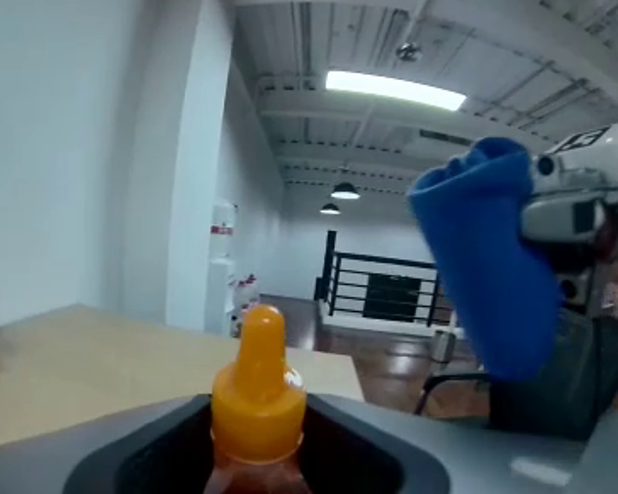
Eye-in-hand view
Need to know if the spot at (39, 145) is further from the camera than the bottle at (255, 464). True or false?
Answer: true
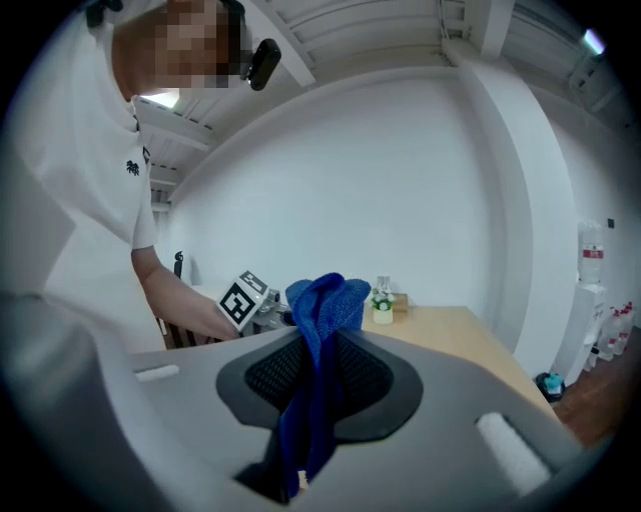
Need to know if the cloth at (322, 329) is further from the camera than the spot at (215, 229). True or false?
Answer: false
